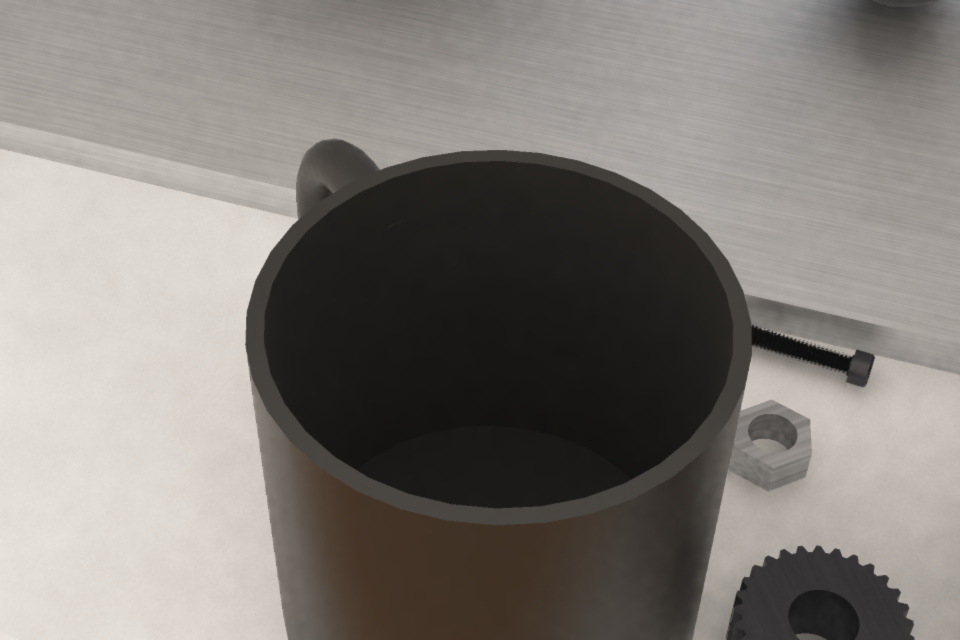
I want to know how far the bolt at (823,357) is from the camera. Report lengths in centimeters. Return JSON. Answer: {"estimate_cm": 35.9}
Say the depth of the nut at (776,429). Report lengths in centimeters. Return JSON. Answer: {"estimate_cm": 34.7}
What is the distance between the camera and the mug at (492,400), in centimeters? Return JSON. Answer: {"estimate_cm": 34.0}
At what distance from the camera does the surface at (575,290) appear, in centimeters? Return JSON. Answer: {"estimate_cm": 31.0}
